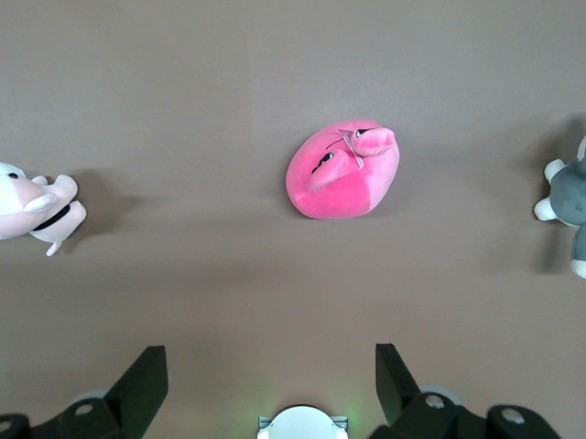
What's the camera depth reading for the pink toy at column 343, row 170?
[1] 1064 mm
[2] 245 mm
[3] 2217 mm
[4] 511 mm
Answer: 4
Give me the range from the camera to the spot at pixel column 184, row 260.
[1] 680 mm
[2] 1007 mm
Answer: 1
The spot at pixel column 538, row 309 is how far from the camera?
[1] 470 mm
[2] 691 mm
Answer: 2
